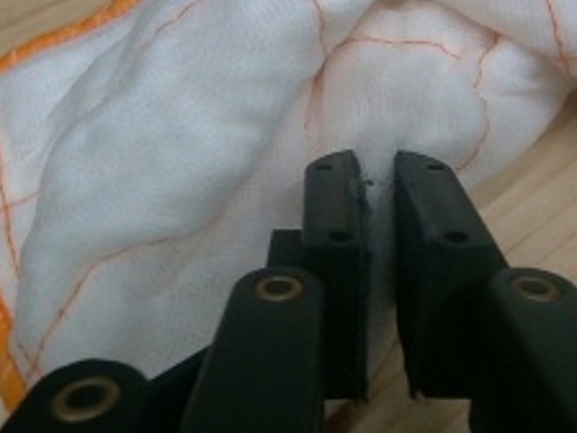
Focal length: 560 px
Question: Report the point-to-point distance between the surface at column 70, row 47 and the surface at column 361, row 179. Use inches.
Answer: 3.6 inches

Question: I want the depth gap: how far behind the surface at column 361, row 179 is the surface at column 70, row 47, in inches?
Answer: 1.9 inches

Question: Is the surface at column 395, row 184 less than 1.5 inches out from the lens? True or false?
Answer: false

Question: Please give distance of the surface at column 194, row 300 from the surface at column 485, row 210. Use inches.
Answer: 2.3 inches

